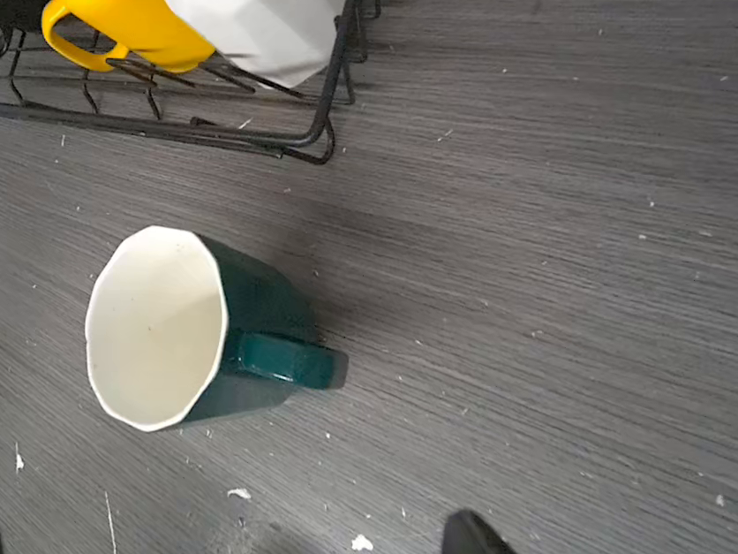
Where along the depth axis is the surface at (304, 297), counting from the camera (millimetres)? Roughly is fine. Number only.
340
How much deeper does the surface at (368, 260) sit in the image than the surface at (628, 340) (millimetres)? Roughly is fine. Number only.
49
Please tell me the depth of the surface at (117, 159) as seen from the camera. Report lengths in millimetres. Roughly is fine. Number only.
428
